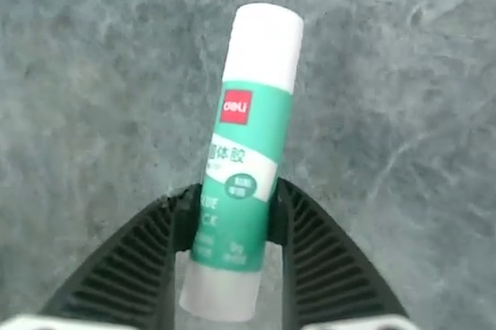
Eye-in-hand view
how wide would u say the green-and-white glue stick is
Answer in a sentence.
The true width of the green-and-white glue stick is 0.8 in.

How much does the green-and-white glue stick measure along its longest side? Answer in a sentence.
At its longest, the green-and-white glue stick measures roughly 3.6 in.

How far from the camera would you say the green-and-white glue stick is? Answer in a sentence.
Judging by eye, the green-and-white glue stick is 4.7 in from the camera.

